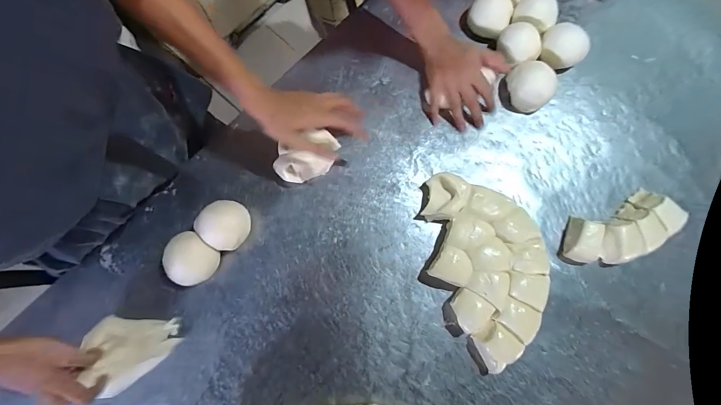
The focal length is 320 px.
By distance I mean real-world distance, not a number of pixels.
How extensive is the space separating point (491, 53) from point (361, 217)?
14.05 inches

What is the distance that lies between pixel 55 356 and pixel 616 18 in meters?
1.057

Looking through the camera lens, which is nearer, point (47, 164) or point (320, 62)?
point (47, 164)

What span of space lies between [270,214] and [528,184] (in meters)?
0.449

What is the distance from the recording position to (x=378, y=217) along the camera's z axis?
1.776ft

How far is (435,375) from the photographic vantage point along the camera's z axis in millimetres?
494

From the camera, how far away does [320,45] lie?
0.620m

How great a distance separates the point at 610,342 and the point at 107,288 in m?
0.804

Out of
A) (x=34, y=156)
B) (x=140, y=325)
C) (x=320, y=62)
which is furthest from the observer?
(x=320, y=62)

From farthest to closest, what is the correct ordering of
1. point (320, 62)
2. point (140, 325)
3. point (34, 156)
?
point (320, 62) > point (140, 325) > point (34, 156)

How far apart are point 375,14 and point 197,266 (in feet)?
1.823

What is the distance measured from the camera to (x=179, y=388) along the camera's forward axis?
486 millimetres

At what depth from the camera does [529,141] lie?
584 mm

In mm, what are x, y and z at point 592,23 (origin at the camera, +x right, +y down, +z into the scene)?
(456, -352, 633)

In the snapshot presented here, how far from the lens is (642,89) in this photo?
592mm

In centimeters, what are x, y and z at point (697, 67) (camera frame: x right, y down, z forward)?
(62.3, -25.0, 59.5)

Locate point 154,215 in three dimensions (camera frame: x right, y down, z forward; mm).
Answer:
(-344, 21, 538)

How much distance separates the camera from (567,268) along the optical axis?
525 mm

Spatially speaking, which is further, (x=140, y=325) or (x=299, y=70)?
(x=299, y=70)

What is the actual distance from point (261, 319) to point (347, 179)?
0.266 m

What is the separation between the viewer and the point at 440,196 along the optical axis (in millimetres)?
523

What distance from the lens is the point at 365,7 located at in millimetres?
623

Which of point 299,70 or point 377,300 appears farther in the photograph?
point 299,70
